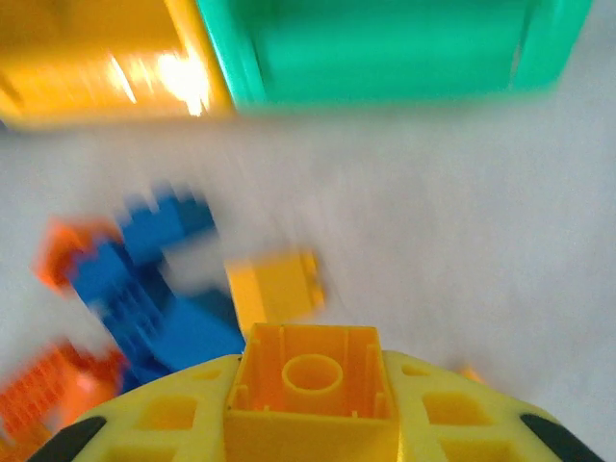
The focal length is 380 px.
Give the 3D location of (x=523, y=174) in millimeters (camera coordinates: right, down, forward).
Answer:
(94, -25, 161)

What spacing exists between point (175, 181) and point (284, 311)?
93 millimetres

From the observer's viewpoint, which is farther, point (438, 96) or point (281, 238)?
point (281, 238)

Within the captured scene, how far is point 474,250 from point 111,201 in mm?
191

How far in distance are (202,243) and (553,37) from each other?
0.168 m

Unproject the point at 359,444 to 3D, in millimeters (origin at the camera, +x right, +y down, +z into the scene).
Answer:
(9, 35, 62)

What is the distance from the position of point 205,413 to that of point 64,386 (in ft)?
0.646

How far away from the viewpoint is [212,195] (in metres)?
0.196

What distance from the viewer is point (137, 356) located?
0.190 meters

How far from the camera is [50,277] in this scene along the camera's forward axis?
0.612ft

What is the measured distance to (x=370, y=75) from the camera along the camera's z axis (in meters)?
0.138

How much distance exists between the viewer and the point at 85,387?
18.7 cm

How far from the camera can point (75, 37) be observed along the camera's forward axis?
0.660 ft

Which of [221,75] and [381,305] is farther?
[381,305]

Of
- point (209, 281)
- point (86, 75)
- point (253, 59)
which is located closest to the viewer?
point (253, 59)

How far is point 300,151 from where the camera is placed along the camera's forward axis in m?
0.183

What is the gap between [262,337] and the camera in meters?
0.088

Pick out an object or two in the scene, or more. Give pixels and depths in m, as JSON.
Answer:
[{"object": "yellow brick", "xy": [310, 377], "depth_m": 0.085}]
